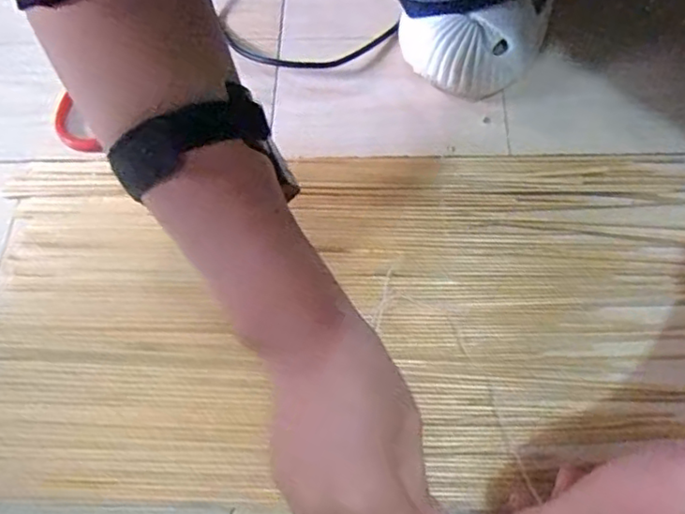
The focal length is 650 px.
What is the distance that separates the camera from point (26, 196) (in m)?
0.480

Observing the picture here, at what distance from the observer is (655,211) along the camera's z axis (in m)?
0.436

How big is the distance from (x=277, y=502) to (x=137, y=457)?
87 millimetres

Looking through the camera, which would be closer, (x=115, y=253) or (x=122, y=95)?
(x=122, y=95)

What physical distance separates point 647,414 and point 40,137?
46.7cm

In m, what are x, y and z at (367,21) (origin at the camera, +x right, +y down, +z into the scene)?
(0.022, -0.205, 0.554)

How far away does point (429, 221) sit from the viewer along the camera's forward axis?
443 mm

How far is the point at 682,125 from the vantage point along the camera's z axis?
47.0 centimetres

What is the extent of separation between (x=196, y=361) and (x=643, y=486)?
26.3cm

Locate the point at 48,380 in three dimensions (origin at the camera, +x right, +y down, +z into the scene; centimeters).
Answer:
(-18.1, 7.6, 41.9)

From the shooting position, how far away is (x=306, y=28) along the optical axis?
0.542 meters

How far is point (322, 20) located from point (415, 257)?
0.244 metres

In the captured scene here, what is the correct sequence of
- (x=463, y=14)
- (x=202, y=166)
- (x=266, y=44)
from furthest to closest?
(x=266, y=44) > (x=463, y=14) > (x=202, y=166)

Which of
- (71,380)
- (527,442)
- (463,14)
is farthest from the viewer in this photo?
(463,14)

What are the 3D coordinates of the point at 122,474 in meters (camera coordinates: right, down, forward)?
(-0.126, 0.125, 0.391)

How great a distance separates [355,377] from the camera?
0.306 meters

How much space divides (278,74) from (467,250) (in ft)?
0.699

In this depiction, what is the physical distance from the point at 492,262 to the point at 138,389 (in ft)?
0.785

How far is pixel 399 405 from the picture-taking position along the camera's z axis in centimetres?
31.5

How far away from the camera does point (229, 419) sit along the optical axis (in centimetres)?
39.4

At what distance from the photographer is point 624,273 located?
42.3 centimetres

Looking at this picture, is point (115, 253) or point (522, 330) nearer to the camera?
point (522, 330)

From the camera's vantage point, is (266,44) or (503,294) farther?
(266,44)
